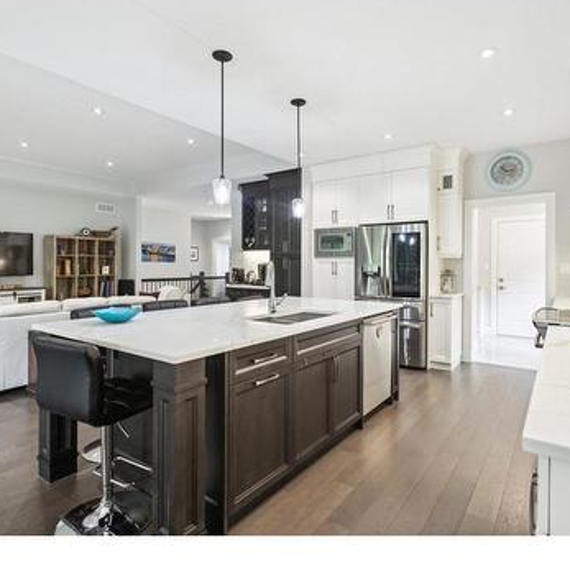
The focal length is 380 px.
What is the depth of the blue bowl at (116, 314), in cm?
228.9
